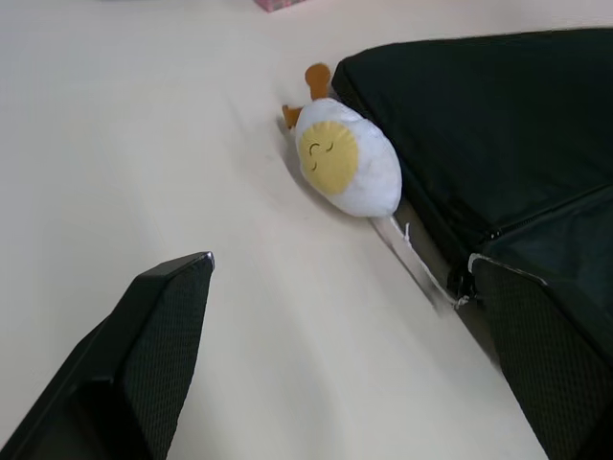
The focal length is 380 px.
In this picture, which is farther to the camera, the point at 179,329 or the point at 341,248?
the point at 341,248

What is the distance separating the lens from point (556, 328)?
0.225 ft

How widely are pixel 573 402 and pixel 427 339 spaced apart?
6.36 inches

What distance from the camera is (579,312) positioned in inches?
2.61

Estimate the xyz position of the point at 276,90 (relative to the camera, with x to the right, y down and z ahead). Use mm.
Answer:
(-28, -124, 337)

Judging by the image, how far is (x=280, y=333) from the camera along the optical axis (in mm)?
211

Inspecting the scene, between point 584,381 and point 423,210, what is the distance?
191 mm

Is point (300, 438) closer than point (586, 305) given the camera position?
No

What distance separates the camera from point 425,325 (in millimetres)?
225

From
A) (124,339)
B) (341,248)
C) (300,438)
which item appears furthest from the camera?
(341,248)

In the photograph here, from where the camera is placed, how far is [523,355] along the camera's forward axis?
0.257 feet

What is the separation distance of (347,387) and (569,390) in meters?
0.15

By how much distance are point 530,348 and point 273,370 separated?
0.483ft

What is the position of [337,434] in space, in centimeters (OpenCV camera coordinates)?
(1.5, 10.1, 18.5)

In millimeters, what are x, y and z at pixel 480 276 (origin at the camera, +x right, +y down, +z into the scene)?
(46, 13, 100)

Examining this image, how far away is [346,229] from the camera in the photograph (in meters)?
0.26

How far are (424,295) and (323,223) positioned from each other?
81mm

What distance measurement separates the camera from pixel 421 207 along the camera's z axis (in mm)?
247

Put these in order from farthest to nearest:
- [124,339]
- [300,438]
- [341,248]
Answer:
[341,248] > [300,438] > [124,339]

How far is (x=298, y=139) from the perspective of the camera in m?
0.26

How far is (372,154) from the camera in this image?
0.24m

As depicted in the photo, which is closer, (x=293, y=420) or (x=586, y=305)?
(x=586, y=305)
